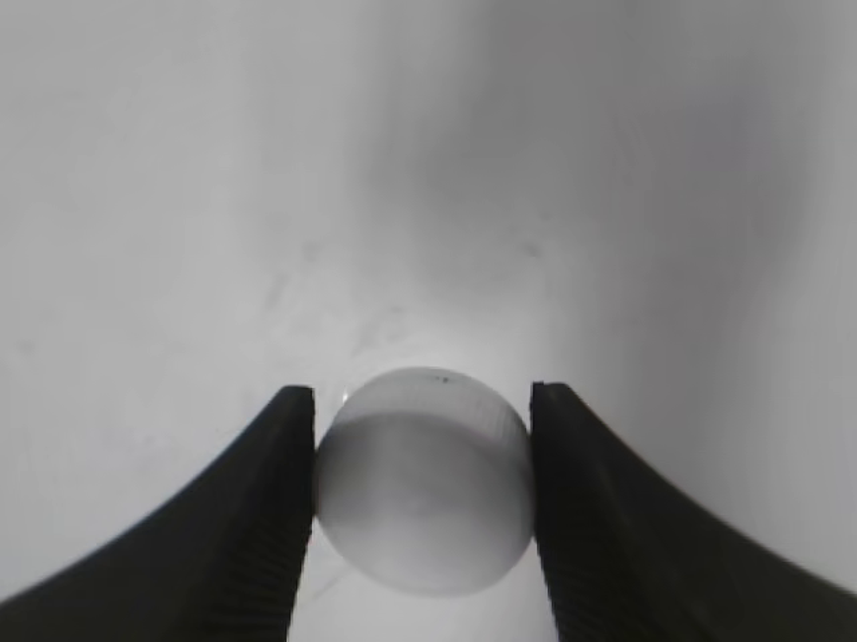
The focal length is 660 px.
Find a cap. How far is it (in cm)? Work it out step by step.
Position in the image: (423, 480)
Endpoints: (424, 368), (424, 594)
Apparent size = 594 - 368 = 226 px
True size ~ 3.8 cm
Depth = focal length * true size / apparent size = 660 * 3.8 / 226 = 11.1 cm
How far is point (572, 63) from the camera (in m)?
0.152
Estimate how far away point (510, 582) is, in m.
0.187
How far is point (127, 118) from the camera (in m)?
0.167
